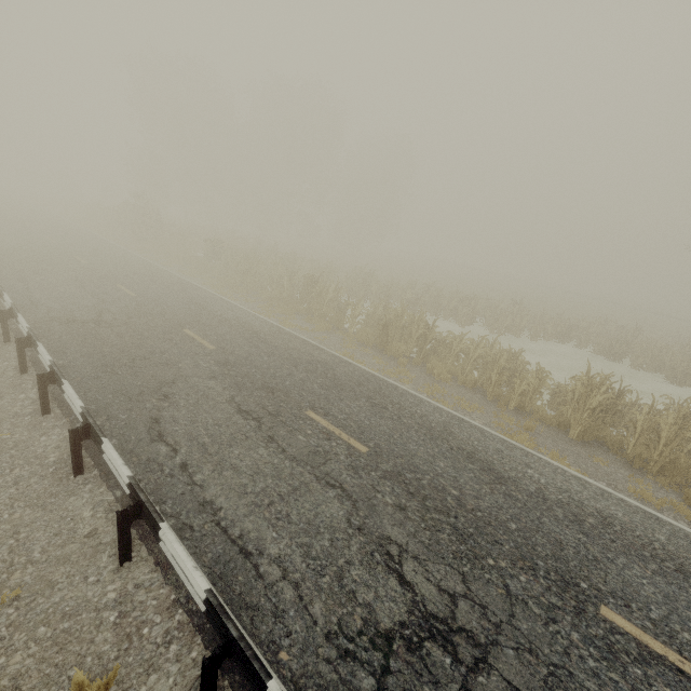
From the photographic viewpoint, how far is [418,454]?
727cm

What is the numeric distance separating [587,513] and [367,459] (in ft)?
14.0

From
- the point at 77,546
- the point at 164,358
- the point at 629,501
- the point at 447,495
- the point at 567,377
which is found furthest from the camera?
the point at 567,377

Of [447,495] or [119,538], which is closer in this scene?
[119,538]

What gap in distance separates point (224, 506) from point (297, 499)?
1121 millimetres

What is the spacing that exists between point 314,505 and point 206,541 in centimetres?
162

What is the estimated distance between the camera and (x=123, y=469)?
4605 millimetres

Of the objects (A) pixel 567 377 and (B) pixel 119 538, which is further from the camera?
(A) pixel 567 377

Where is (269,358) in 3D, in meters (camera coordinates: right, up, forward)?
(-2.29, -0.41, 10.38)

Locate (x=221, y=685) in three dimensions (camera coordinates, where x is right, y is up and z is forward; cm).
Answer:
(-124, -340, 346)

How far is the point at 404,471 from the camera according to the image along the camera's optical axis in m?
6.65

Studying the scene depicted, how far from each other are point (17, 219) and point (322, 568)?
3318 cm

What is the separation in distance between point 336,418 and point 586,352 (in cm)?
2107

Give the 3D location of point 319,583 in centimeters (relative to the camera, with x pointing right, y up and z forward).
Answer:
(-34, -304, 441)

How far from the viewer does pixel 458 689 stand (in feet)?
11.9

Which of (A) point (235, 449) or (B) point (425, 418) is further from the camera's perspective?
(B) point (425, 418)

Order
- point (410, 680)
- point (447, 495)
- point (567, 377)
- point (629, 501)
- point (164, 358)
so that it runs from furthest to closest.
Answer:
point (567, 377) > point (164, 358) > point (629, 501) > point (447, 495) > point (410, 680)

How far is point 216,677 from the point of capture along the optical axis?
3.11 metres

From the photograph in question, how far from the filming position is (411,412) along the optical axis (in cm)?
897

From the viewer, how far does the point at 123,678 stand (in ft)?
11.2

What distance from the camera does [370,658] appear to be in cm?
376
